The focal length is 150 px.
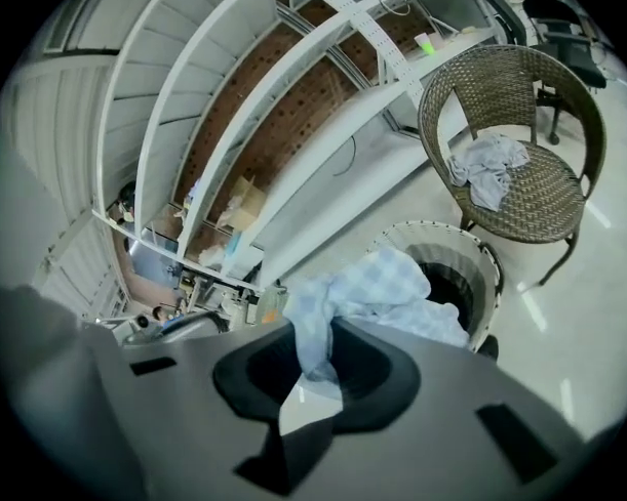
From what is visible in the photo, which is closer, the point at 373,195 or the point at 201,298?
the point at 373,195

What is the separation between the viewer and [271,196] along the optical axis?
1062mm

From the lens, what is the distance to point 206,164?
1.160m

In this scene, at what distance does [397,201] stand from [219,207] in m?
1.708

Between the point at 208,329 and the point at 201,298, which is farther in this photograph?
the point at 201,298

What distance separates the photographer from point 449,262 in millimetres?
458

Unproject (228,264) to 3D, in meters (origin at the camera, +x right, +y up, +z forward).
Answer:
(-0.741, -0.129, 1.263)

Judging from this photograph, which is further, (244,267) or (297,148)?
(244,267)

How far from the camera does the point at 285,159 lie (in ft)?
4.124

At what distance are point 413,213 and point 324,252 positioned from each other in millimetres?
740

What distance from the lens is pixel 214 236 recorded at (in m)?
1.794

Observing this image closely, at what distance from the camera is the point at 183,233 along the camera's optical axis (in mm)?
941

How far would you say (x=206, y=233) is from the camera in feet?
5.743

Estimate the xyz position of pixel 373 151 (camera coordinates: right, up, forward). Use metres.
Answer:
(0.482, 0.813, 1.076)

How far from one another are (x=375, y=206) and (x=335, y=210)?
0.304 m

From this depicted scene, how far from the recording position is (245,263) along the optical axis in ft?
7.162

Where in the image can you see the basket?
(484, 267)

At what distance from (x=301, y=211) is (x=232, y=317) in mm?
1604
